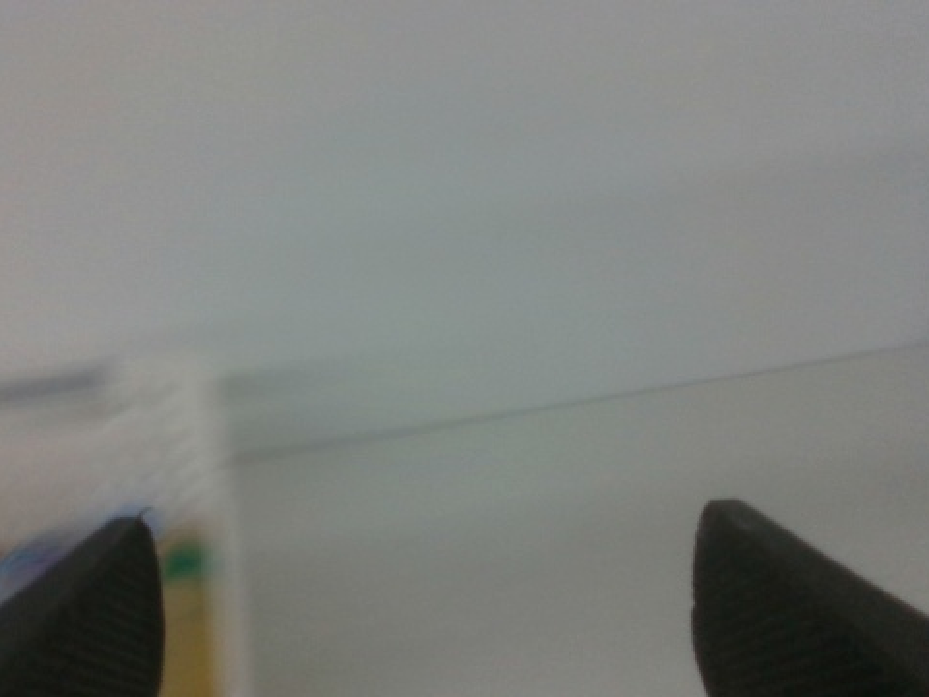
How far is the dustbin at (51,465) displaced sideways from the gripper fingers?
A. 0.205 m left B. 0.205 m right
A
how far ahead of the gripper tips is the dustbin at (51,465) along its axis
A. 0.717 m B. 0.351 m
B
